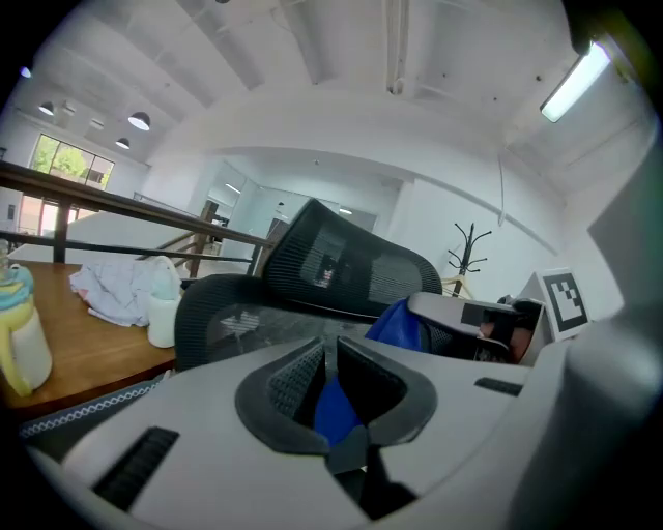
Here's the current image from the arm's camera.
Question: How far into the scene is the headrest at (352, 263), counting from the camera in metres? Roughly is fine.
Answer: Around 0.26m

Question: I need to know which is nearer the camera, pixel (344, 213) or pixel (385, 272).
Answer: Pixel (385, 272)

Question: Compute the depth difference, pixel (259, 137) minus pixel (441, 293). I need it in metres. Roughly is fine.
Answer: Around 1.44m

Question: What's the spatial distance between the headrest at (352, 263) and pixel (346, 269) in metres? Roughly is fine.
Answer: Around 0.02m

